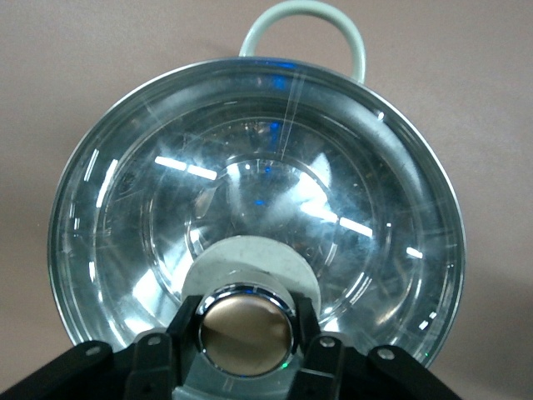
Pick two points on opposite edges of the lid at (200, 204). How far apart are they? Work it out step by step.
Real span ≈ 24.4 cm
Edges: (57, 198), (459, 216)
Span in the image = √((459 - 57)² + (216 - 198)²) = 402 px
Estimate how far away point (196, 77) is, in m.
0.182
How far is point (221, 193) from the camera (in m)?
0.227
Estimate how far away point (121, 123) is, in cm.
18.8
